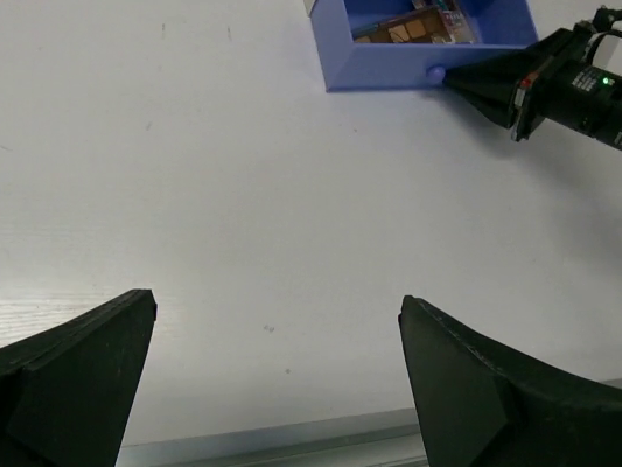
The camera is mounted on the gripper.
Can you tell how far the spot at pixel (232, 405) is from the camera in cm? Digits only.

37.3

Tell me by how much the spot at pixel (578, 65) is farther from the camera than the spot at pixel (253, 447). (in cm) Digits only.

5.8

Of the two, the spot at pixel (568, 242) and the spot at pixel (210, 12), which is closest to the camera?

spot at pixel (210, 12)

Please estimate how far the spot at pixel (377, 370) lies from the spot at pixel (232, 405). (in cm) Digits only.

13.6

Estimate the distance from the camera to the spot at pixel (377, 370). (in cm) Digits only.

42.1

